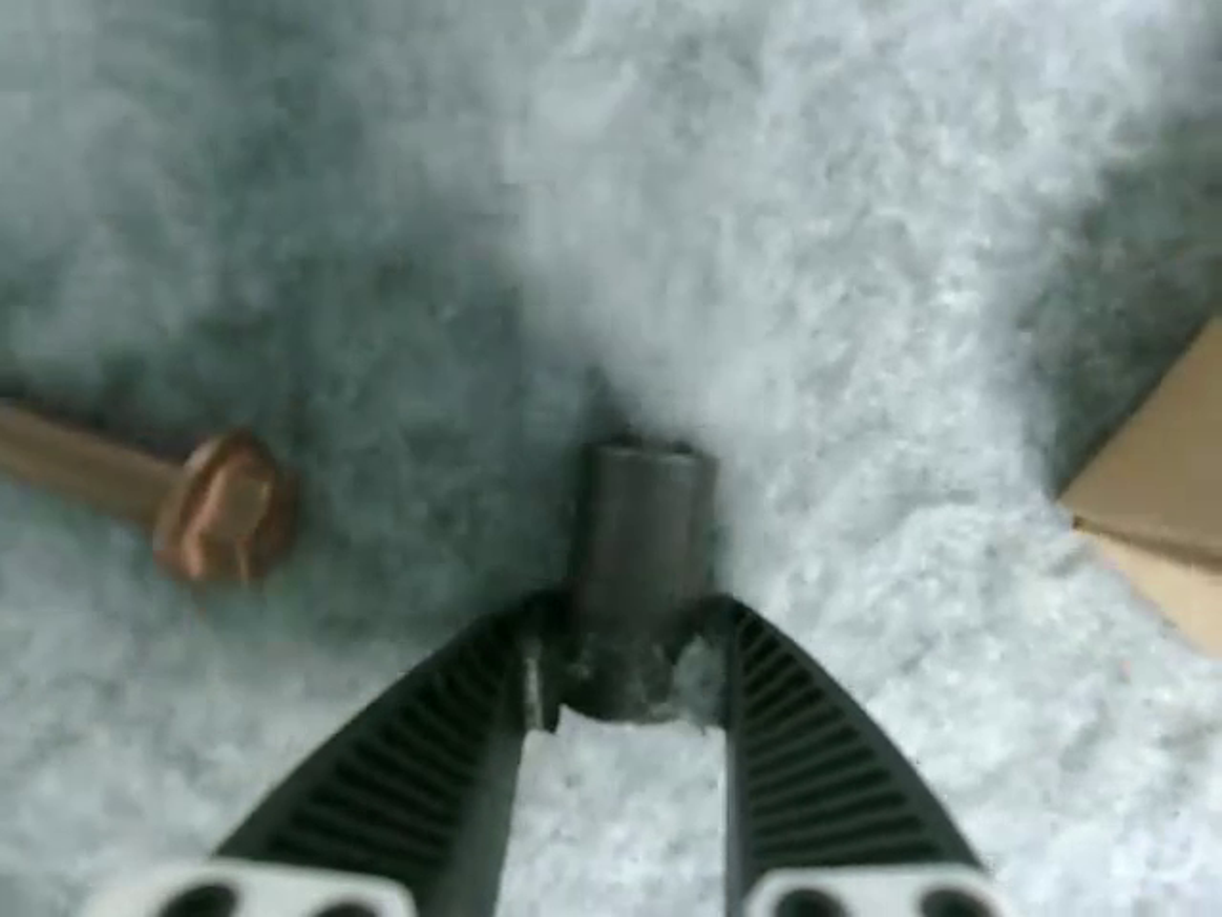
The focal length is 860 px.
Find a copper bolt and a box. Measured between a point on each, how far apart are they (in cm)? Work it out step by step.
Copper bolt: pixel (214, 511), depth ≈ 10.2 cm
Box: pixel (1142, 501), depth ≈ 10.4 cm
Offset across the image ≈ 11.1 cm
Depth offset = 10.4 − 10.2 = 0.2 cm
Straight-line distance = √(offset across the image² + depth offset²) = √(11.1² + 0.2²) = 11.1 cm
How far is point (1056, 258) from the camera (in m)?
0.118
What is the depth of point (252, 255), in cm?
10.8
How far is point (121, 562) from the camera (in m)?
0.110
